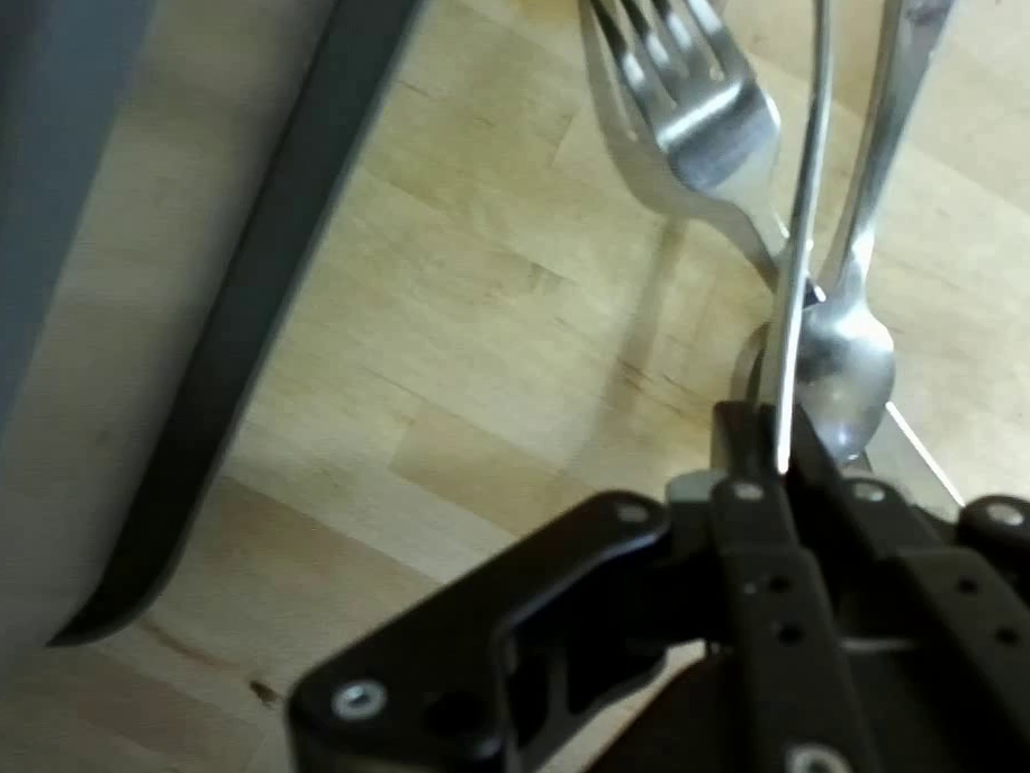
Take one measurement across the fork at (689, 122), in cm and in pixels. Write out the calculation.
True size ≈ 2.9 cm
Endpoints: (645, 141), (765, 91)
Apparent size = sqrt((765 - 645)^2 + (141 - 91)^2) = 130 px
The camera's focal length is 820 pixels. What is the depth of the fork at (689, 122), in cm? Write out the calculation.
Distance = focal length * true size / apparent size = 820 * 2.9 / 130 = 18.3 cm
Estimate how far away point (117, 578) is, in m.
0.177
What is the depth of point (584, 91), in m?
0.200
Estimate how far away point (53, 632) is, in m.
0.166
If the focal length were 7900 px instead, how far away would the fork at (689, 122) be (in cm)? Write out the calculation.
Distance = focal length * true size / apparent size = 7900 * 2.9 / 130 = 176.2 cm
